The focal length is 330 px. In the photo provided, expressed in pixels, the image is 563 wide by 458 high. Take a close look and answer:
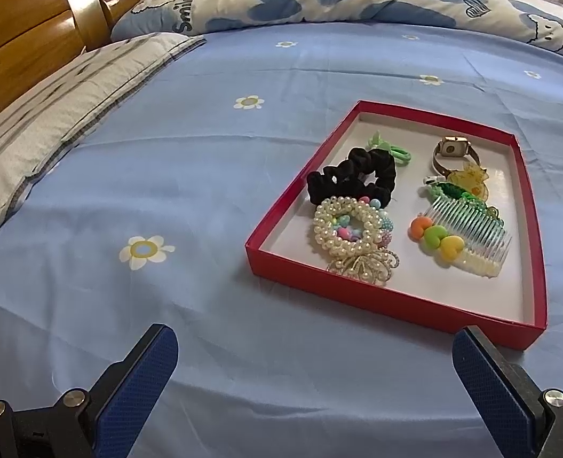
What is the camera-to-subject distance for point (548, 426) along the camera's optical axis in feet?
0.155

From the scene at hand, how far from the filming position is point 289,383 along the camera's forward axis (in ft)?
0.577

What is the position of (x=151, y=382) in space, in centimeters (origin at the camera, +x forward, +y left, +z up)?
(8.9, 4.2, -4.7)

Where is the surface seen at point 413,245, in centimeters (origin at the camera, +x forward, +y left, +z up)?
(24.7, -10.5, -1.3)

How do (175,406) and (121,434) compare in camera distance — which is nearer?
(121,434)

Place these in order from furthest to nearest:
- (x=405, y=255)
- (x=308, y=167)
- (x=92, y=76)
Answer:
(x=92, y=76)
(x=308, y=167)
(x=405, y=255)

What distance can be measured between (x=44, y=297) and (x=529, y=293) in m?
0.401

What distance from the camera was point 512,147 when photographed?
1.043ft

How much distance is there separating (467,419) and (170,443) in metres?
0.172

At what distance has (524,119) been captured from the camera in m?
0.386

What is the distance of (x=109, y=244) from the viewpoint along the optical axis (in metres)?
0.275

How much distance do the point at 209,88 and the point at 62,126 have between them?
266 millimetres

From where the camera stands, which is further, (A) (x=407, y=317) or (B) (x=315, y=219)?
(B) (x=315, y=219)

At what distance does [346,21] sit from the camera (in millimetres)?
801

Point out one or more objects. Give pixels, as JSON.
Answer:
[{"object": "grey-and-white checked pillow", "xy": [26, 139]}]

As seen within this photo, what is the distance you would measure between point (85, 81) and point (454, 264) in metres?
0.671

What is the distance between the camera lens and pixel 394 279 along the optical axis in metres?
0.225

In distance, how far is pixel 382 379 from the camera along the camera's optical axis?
0.562 feet
